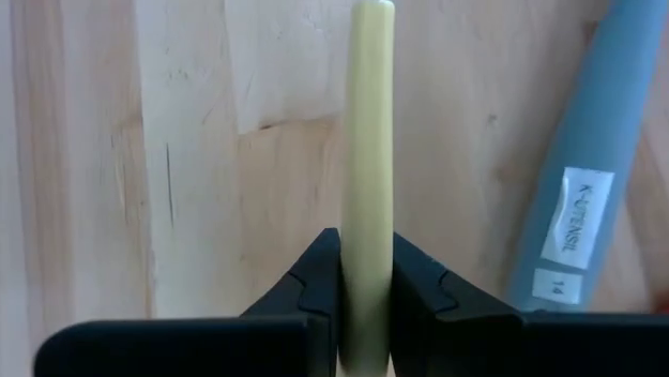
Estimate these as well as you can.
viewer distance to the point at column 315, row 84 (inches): 5.4
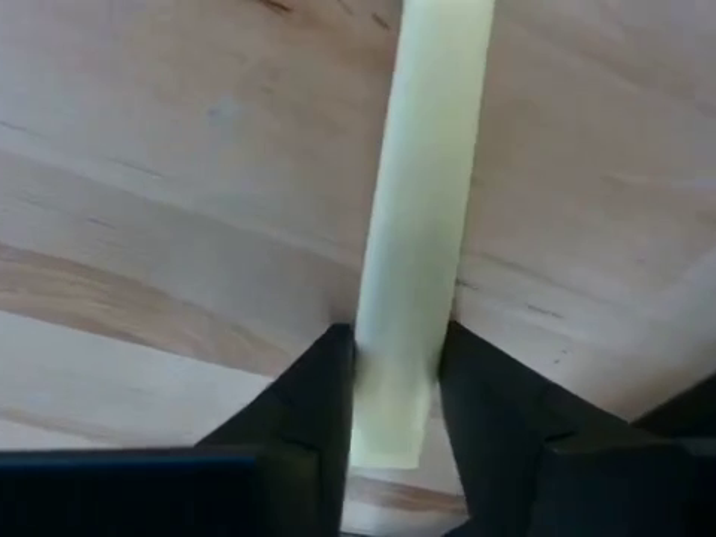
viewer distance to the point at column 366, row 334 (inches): 3.5
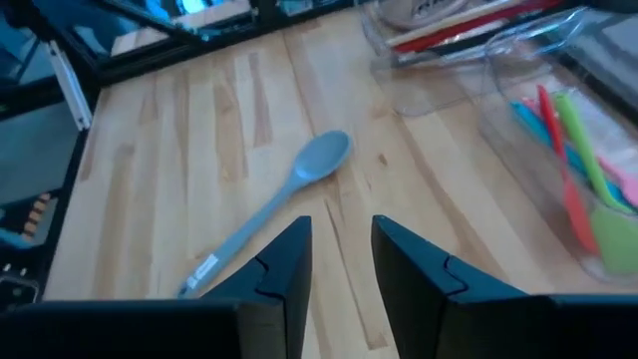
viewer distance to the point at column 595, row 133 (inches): 14.4
